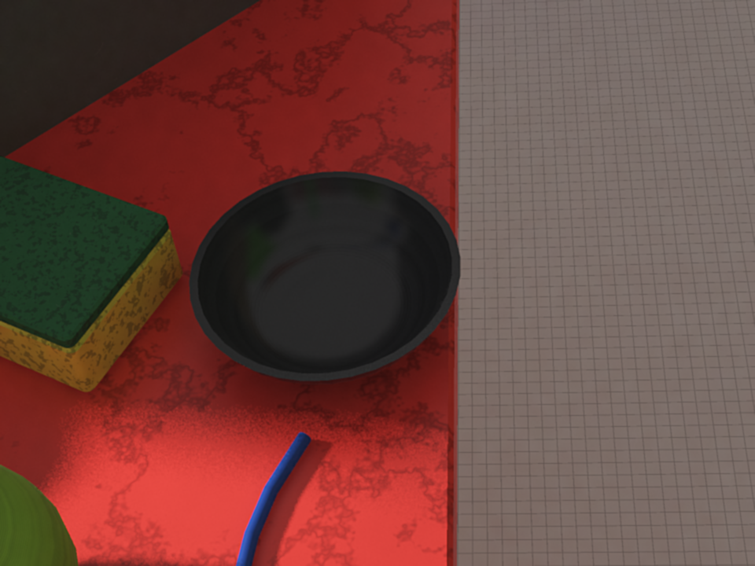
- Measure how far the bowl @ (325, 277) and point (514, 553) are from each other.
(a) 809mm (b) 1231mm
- a
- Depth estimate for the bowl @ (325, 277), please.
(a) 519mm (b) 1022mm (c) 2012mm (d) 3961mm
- a
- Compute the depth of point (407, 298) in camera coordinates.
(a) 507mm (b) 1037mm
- a
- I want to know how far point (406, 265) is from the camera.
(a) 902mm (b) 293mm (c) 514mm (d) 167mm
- c
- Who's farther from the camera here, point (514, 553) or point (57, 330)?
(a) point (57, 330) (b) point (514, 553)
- b
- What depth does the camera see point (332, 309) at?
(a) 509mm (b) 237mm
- a
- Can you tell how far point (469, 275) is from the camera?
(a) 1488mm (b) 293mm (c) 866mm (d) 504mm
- a
